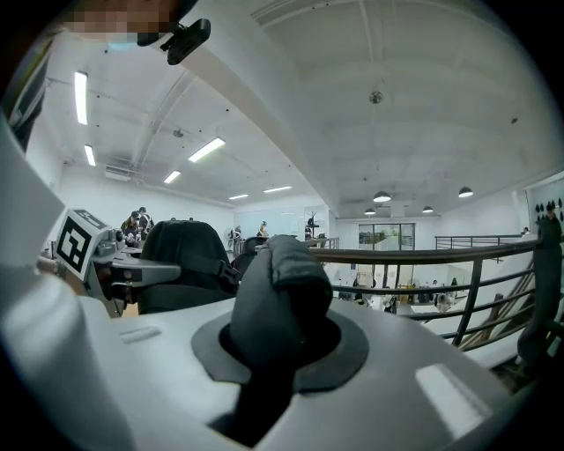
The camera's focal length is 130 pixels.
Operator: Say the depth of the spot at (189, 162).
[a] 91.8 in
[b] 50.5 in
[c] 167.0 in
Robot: [c] 167.0 in
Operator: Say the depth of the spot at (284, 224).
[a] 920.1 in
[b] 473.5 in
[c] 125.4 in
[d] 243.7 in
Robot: [d] 243.7 in
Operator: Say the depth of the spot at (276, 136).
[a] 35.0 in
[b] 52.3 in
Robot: [b] 52.3 in
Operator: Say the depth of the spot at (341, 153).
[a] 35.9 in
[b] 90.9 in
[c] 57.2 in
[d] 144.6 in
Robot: [d] 144.6 in
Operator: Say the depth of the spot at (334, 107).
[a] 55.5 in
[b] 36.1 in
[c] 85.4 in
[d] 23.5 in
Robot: [c] 85.4 in
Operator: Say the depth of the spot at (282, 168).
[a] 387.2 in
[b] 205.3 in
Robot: [b] 205.3 in
